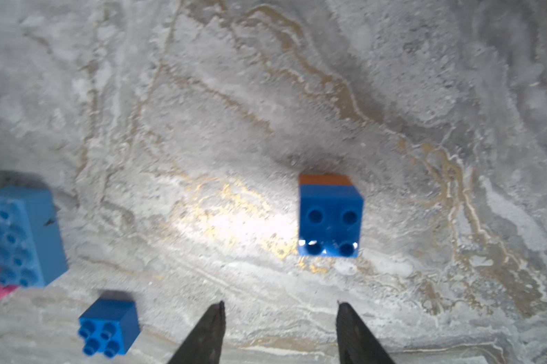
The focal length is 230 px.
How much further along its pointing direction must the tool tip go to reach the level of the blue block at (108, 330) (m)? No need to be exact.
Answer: approximately 0.05 meters
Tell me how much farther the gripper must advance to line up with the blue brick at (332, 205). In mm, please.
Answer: approximately 34 millimeters
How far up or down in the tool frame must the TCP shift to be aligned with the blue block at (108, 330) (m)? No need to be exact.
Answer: down: 0.08 meters
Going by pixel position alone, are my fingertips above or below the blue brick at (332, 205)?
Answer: below
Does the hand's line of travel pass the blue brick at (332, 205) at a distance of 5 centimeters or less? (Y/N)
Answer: Y
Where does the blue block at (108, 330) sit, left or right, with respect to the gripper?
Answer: left
